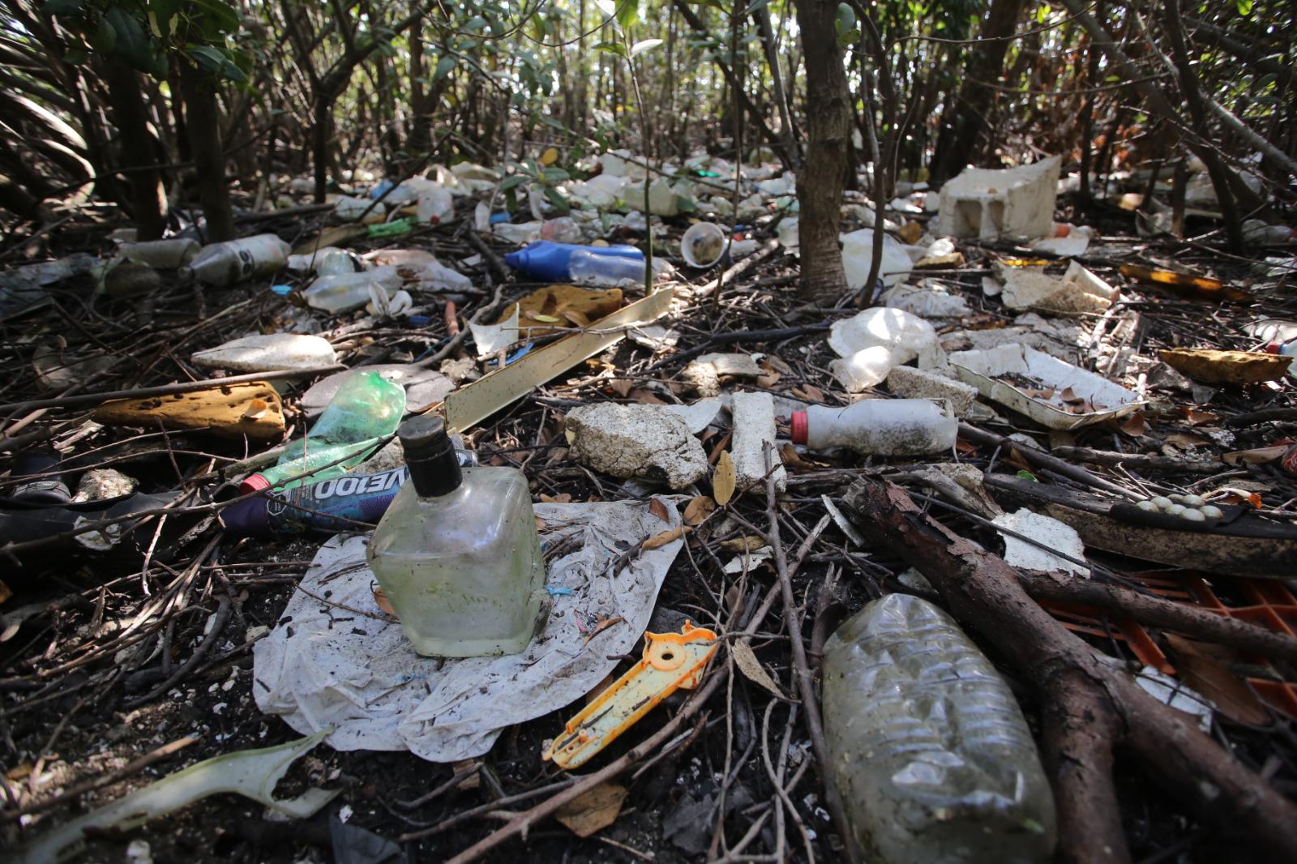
[request] Distance of the blue plastic bottle seen at column 558, row 258 relative to the plastic bottle with red cap seen at column 879, row 427? Tell me briefly.
[reply] They're about 68.7 cm apart.
[request] How far off is the crumpled paper seen at column 460, row 691 from pixel column 342, row 681? Tell me briefly.
[reply] Somewhere around 9.0 cm.
[request] please estimate depth for pixel column 435, row 536
Tell me briefly.
[reply] The depth is 53.2 cm.
[request] For my depth test, please say which of the plastic bottle with red cap seen at column 879, row 427 and pixel column 342, row 681 is the farther object. Tell me briefly.
[reply] The plastic bottle with red cap seen at column 879, row 427 is farther.
[request] What's the 3D distance pixel column 435, row 536 to the glass bottle with black cap seen at column 460, row 550? Tell me briefly.
[reply] About 2.1 cm.
[request] The glass bottle with black cap seen at column 460, row 550 is how far from the camera? Tell me briefly.
[reply] That's 52.8 cm.
